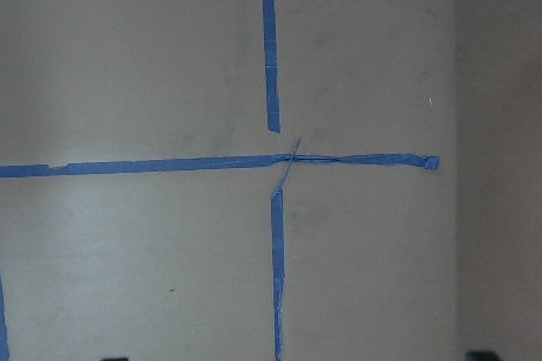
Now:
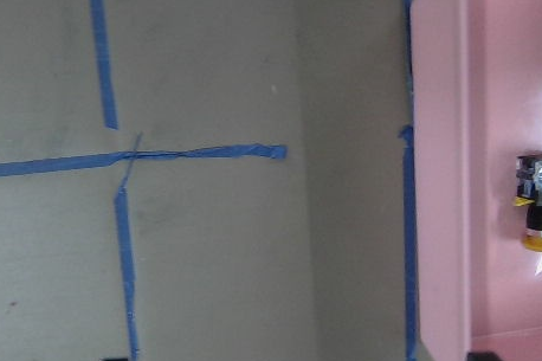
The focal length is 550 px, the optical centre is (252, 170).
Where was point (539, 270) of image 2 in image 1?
out of view
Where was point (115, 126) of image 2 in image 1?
[277, 129]
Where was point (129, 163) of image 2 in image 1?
[288, 166]
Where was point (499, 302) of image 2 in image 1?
out of view
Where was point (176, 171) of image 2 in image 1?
[331, 175]
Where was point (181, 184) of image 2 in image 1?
[335, 188]
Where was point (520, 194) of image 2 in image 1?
out of view
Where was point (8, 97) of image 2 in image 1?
[184, 99]
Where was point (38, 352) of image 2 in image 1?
[190, 338]
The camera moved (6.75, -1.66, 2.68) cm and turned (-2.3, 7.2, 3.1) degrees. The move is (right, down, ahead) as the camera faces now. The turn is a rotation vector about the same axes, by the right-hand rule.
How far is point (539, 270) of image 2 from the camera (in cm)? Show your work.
Match in image 1: out of view, so can't triangulate
Depth ≈ 48.3 cm
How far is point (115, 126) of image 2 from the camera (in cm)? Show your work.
Match in image 1: (277, 129)
Lens distortion: small
Without the rotation = (277, 129) rotated by (2.3, -7.2, -3.1) degrees = (205, 107)
Parallax in x = 205 - 115 = 90 px
Pixels from centre = 205 - 252 = -47 px
Depth = (focal length × move right - pixels from centre × move ahead) / parallax = (550 × 6.75 - (-47) × 2.68) / 90 = (3712.5 - (-125.96)) / 90 = 3838.46 / 90 = 42.6 cm
